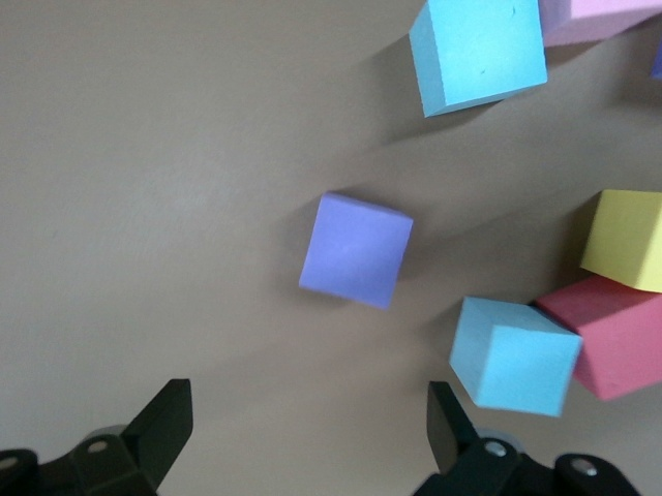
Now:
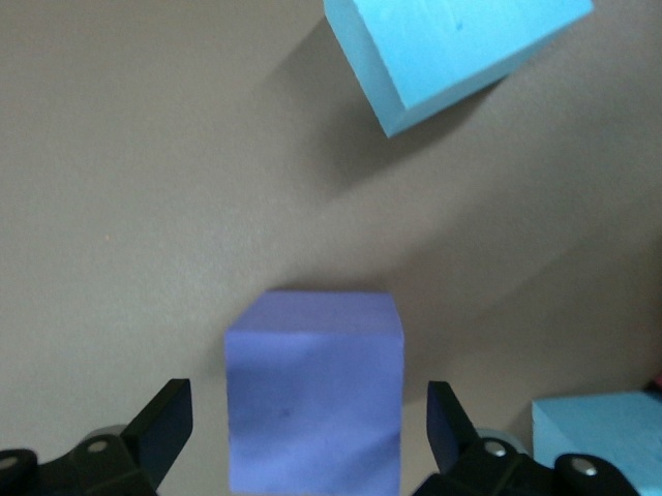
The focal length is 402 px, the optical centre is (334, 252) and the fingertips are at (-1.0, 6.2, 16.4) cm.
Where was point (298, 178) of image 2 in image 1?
[365, 127]
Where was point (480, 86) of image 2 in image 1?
[485, 102]
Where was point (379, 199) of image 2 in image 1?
[409, 153]
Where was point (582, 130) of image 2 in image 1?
[535, 143]
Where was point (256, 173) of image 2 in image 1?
[340, 117]
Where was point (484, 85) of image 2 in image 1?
[488, 102]
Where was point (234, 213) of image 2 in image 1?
[320, 138]
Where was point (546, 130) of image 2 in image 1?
[515, 138]
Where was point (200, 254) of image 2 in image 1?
[292, 159]
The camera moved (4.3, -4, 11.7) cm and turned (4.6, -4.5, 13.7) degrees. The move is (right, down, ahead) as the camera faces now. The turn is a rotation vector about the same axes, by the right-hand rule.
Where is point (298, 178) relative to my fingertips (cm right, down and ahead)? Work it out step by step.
In image 1: (365, 127)
Lens distortion: small
With the camera's turn undone = (365, 127) rotated by (-4.6, 4.5, -13.7) degrees = (369, 153)
Parallax in x = 369 - 298 = 71 px
Pixels from centre = 369 - 334 = 35 px
Depth = (focal length * move right - pixels from centre * move ahead) / parallax = (402 * 4.3 - 35 * 11.7) / 71 = (1728.6 - 409.5) / 71 = 1319.1 / 71 = 18.6 cm
Right of the camera = (x - centre x) * depth / focal length = (298 - 334) * 18.6 / 402 = -1.7 cm
Down from the camera = (y - centre y) * depth / focal length = (178 - 252) * 18.6 / 402 = -3.4 cm
Offset = (right, down, depth) - fingertips = (-1.7, -3.4, 18.6) - (-1.0, 6.2, 16.4) = (-0.7, -9.6, 2.2) cm
Between the fingers? no
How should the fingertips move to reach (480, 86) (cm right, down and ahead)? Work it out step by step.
In image 1: (485, 102)
Lens distortion: small, but the point shifts too little to triangulate reliably
Depth ≈ 15.9 cm
Right of the camera = (x - centre x) * depth / focal length = (480 - 334) * 15.9 / 402 = 5.8 cm
Down from the camera = (y - centre y) * depth / focal length = (86 - 252) * 15.9 / 402 = -6.6 cm
Offset = (right, down, depth) - fingertips = (5.8, -6.6, 15.9) - (-1.0, 6.2, 16.4) = (6.8, -12.8, -0.5) cm
Between the fingers? no
